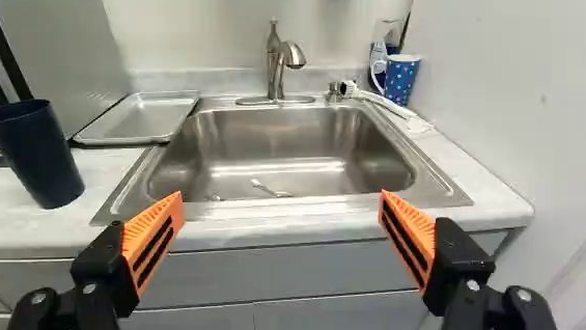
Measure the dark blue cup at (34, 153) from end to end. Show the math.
Physical size ≈ 18.1 cm
Endpoints: (10, 104), (60, 205)
Size in the image = √((60 - 10)² + (205 - 104)²) = 113 px
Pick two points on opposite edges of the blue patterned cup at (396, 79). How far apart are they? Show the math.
Physical size ≈ 7.9 cm
Endpoints: (386, 78), (414, 81)
Size in the image = √((414 - 386)² + (81 - 78)²) = 28 px
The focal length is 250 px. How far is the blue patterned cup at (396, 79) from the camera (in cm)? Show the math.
Depth = focal length · physical size / size in the image = 250 · 7.9 / 28 = 70.5 cm
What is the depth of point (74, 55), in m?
0.58
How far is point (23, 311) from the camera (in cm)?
9.3
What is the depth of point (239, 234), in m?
0.39
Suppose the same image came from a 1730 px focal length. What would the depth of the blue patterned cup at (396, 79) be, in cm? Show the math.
Depth = focal length · physical size / size in the image = 1730 · 7.9 / 28 = 488.1 cm
